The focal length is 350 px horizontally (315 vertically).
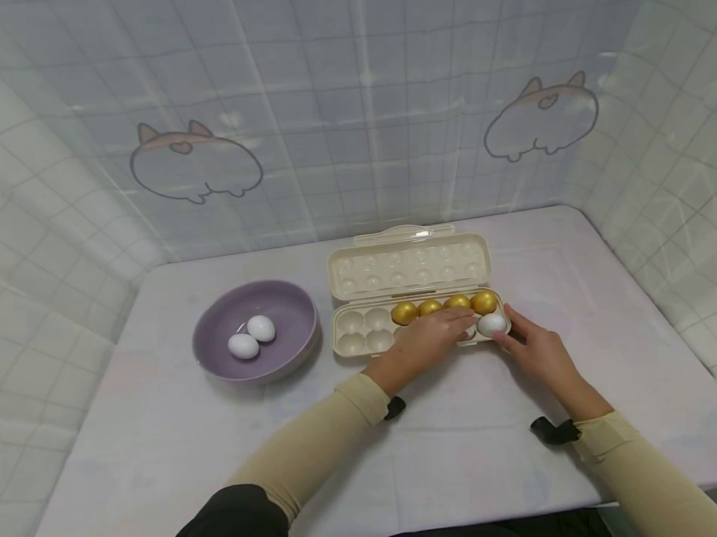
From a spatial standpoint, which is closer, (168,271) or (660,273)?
(660,273)

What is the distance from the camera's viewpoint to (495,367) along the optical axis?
552mm

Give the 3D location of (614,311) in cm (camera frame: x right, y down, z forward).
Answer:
(45.5, 8.6, 57.3)

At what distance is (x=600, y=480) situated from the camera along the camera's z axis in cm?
40.3

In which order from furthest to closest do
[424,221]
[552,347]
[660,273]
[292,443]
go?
1. [424,221]
2. [660,273]
3. [552,347]
4. [292,443]

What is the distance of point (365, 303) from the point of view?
640 millimetres

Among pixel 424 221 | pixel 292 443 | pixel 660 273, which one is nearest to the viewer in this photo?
pixel 292 443

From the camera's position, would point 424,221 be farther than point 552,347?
Yes

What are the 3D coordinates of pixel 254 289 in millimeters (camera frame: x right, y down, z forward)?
(-183, 42, 644)

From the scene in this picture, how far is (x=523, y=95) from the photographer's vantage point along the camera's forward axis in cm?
54.0

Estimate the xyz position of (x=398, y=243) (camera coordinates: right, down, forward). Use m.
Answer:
(0.076, -0.051, 0.648)

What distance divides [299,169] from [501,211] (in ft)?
1.505

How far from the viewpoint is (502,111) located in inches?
22.15

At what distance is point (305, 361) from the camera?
607 mm

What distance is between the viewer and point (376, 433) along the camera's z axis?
1.736ft

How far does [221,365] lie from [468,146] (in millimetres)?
615

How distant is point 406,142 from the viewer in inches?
23.79

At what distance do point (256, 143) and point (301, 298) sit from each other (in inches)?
11.91

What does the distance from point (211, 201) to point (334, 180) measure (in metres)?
0.240

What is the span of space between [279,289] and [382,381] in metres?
0.281

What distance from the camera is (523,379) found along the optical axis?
50.1 centimetres

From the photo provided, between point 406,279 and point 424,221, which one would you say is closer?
point 406,279

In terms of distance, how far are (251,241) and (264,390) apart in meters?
0.367
